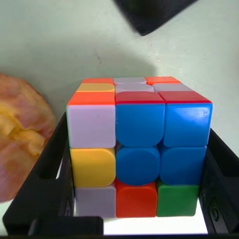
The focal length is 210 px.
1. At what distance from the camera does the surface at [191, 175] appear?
Around 0.100 m.
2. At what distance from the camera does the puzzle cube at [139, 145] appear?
Around 0.094 m.
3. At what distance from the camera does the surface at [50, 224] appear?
Around 0.062 m.
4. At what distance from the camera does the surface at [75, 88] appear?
Around 0.144 m.
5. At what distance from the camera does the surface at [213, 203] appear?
Around 0.087 m.
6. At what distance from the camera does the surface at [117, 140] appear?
Around 0.098 m.
